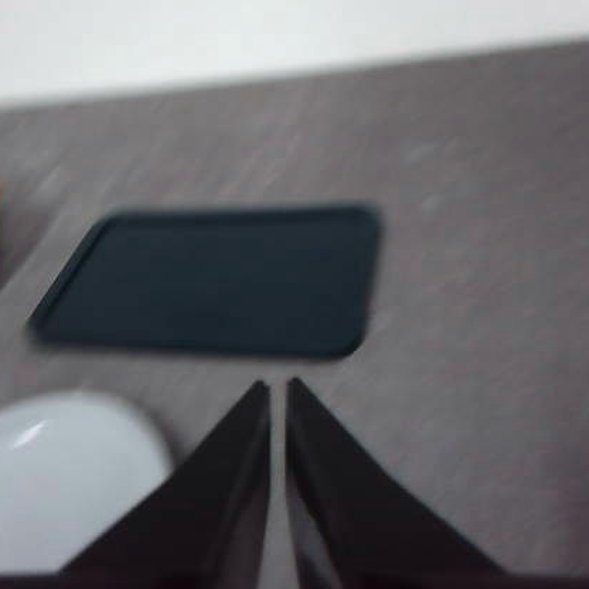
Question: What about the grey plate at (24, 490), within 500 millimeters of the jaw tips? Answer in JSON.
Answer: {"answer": true}

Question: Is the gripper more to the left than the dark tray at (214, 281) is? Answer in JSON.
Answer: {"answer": false}

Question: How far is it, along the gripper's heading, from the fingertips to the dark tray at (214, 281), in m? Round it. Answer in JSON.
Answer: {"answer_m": 0.35}

